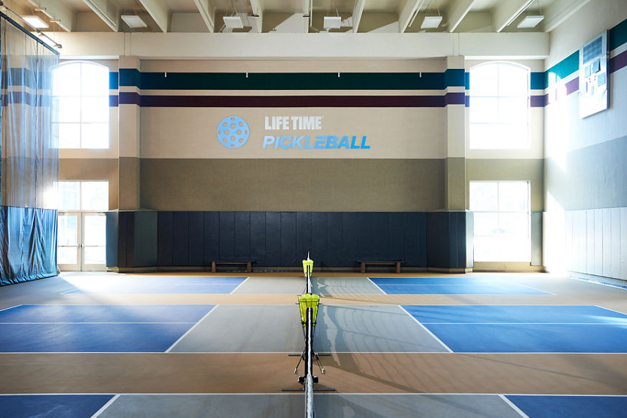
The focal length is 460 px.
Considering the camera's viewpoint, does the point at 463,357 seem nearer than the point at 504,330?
Yes

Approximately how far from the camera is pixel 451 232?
15.9 m

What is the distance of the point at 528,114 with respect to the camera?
54.7ft

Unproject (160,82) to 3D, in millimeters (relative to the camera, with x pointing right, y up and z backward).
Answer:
(-5505, 4540, -16580)

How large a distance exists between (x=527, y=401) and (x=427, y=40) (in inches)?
561

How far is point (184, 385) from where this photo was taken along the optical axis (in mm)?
4850

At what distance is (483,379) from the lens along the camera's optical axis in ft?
16.7

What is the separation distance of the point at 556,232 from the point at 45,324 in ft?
49.4

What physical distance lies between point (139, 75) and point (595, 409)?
1643 centimetres

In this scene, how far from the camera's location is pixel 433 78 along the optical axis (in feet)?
54.5

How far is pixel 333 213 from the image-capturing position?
54.2ft

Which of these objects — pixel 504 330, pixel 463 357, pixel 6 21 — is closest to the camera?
pixel 463 357

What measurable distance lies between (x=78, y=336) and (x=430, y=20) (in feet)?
44.6

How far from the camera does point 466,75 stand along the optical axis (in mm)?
16637

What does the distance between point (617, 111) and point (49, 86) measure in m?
16.9

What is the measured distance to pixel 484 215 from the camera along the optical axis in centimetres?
1671

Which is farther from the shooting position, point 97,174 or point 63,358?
point 97,174

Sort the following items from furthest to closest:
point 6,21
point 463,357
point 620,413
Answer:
point 6,21, point 463,357, point 620,413

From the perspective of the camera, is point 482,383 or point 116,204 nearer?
point 482,383

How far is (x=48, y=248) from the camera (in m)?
14.6

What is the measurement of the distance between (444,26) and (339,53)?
3.86 meters

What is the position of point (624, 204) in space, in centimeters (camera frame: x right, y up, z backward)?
(833, 11, -1249)

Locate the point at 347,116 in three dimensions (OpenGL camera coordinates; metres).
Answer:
(1.20, 3.31, -16.57)
